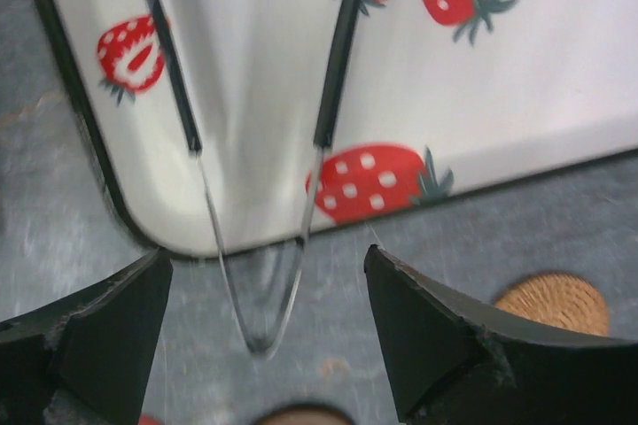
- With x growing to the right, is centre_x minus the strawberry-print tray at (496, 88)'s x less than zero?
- Yes
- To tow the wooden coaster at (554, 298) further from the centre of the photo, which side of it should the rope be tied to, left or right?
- Right
